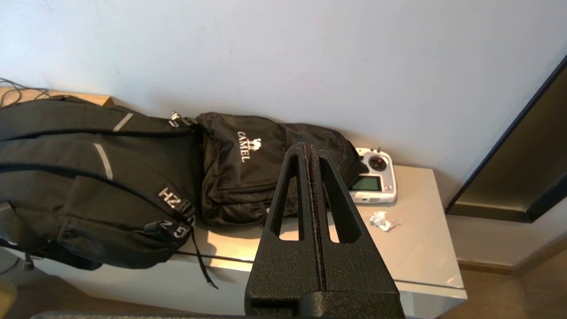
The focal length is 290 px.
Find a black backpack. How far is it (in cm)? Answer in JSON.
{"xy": [101, 164], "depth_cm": 48.3}
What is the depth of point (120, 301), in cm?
100.8
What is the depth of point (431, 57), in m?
0.58
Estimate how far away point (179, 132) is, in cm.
64.8
